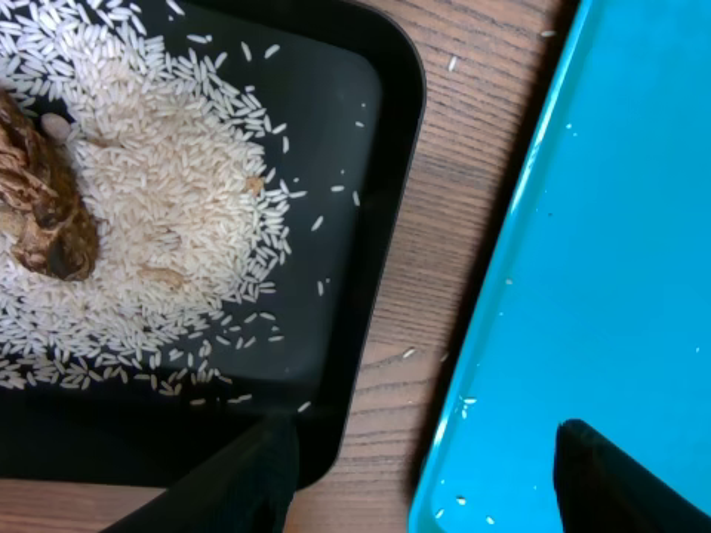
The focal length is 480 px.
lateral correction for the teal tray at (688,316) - right
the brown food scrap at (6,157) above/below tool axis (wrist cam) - 37 millimeters up
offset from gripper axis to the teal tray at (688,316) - 138 millimeters right / 62 millimeters down
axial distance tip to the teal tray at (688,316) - 146 millimeters
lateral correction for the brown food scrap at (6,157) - left
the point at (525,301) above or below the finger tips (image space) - above
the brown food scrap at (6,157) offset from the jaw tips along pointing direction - 82 millimeters
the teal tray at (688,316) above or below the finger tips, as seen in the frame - above
